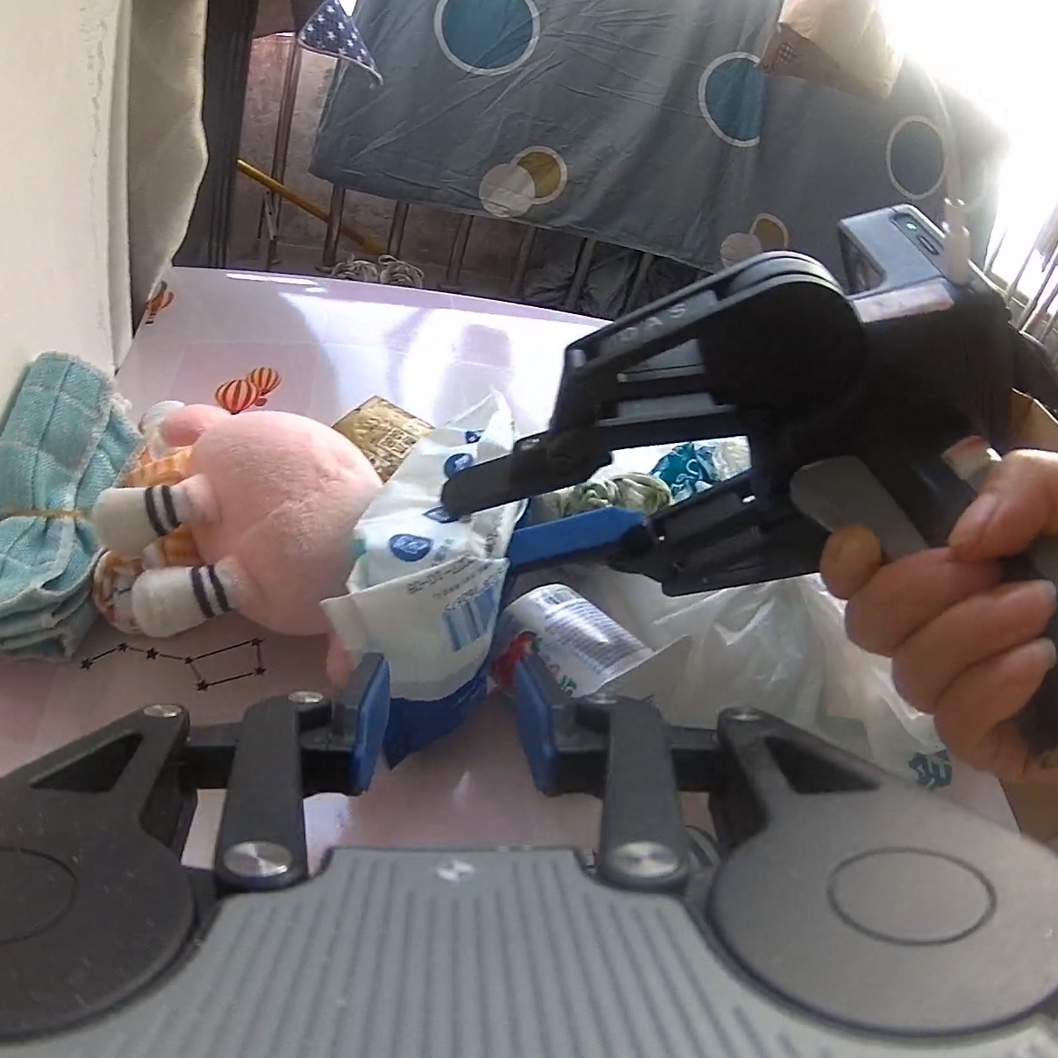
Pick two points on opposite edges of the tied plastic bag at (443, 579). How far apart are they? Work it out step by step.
True size ≈ 4.7 cm
Edge pixels: (355, 561), (501, 591)
Apparent size = √((501 − 355)² + (591 − 561)²) = 149 px
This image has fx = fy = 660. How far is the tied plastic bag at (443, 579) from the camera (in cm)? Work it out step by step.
Distance = focal length × true size / apparent size = 660 × 4.7 / 149 = 20.8 cm
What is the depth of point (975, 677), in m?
0.113
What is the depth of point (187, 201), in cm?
41.5
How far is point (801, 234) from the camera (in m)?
1.329
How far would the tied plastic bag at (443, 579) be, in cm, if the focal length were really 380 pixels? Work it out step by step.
Distance = focal length × true size / apparent size = 380 × 4.7 / 149 = 12.0 cm
